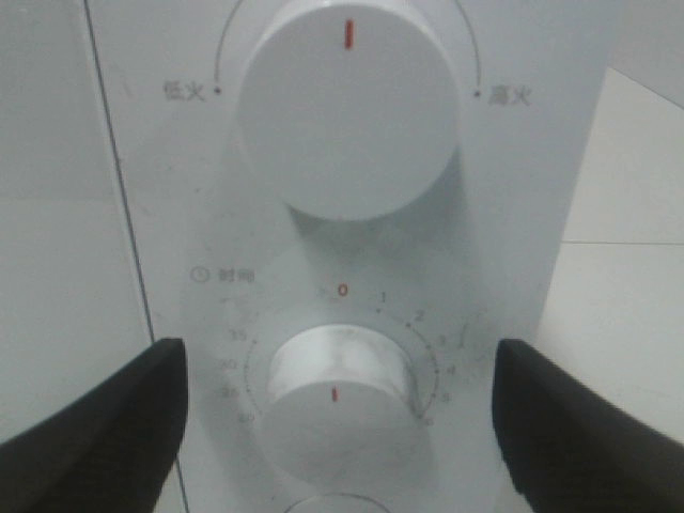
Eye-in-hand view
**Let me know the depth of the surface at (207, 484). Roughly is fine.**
I'd estimate 16 centimetres.

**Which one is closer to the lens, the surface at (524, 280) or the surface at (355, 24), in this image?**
It's the surface at (355, 24).

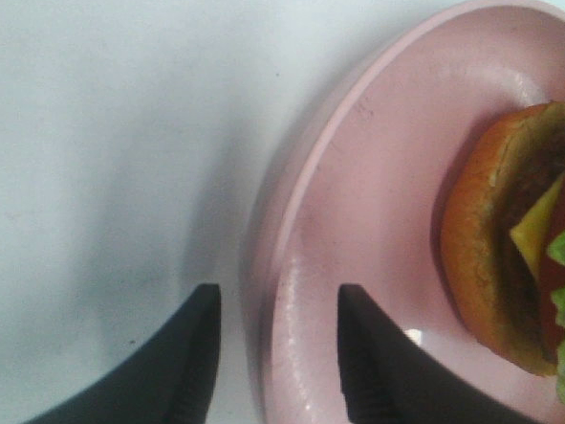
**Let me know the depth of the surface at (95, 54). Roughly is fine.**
I'd estimate 12 centimetres.

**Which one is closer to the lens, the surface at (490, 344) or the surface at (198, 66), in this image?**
It's the surface at (198, 66).

